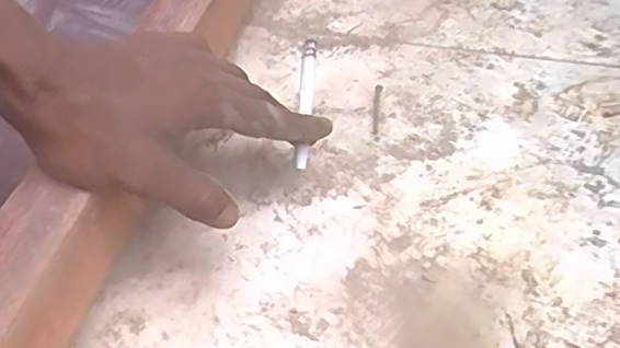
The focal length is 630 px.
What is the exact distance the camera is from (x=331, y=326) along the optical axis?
342 millimetres

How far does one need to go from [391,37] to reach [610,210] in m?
0.218

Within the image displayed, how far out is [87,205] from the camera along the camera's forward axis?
308 mm

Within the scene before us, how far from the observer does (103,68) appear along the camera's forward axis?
316mm

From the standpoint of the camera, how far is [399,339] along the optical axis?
1.104ft

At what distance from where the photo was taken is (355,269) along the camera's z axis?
366 millimetres

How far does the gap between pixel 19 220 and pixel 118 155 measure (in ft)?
0.180

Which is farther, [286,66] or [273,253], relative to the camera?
[286,66]

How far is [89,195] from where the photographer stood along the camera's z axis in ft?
1.006

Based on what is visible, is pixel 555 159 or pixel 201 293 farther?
pixel 555 159

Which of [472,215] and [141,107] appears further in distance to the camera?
[472,215]

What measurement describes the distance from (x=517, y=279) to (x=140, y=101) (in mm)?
229

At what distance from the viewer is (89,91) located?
30.4cm

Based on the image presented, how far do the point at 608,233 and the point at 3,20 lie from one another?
1.149ft

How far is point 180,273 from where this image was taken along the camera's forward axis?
1.194 ft

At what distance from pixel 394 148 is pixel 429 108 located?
0.161 ft

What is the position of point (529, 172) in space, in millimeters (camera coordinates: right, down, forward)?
(145, -1, 417)

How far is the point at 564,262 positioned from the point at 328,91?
20.4 cm

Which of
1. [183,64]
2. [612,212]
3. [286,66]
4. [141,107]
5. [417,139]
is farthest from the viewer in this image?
[286,66]

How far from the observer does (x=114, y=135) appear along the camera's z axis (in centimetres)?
30.0

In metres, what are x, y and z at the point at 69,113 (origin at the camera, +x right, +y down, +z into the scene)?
(-0.113, -0.028, 0.296)

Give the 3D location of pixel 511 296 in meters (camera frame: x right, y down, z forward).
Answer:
(0.113, 0.069, 0.355)

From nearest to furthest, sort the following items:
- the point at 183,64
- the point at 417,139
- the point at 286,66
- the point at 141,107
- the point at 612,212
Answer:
the point at 141,107 → the point at 183,64 → the point at 612,212 → the point at 417,139 → the point at 286,66
